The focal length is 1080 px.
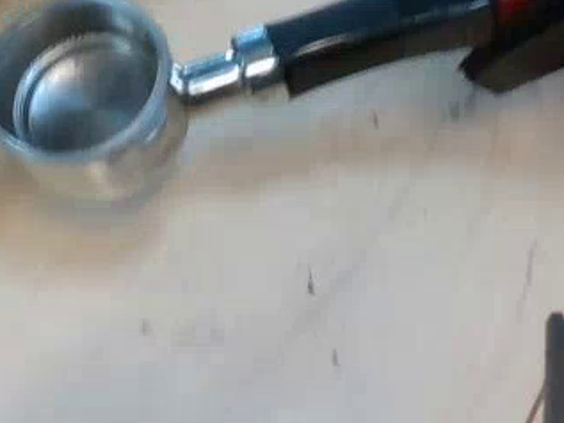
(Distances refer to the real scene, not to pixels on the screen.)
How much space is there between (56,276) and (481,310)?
14.4 centimetres

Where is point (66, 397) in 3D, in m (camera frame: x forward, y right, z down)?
(0.339, -0.067, 0.058)

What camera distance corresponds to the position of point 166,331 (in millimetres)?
354

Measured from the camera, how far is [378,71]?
0.424 meters

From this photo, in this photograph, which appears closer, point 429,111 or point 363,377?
point 363,377

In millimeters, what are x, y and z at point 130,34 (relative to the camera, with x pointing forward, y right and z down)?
(378, -54, -63)

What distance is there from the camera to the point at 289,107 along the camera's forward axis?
1.348 feet

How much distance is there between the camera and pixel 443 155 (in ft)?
1.324

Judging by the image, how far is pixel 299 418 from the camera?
342 millimetres

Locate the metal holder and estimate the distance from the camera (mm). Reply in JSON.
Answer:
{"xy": [79, 93], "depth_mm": 379}

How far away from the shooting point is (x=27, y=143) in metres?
0.350

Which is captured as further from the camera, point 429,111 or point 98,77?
point 429,111

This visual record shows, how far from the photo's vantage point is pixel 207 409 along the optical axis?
1.117ft

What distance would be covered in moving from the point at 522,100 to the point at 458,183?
0.050 m

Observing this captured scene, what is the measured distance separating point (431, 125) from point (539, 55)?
7.0cm

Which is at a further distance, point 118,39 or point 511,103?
point 511,103

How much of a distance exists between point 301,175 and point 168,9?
0.096 metres

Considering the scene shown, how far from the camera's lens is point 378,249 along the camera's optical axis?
379 millimetres
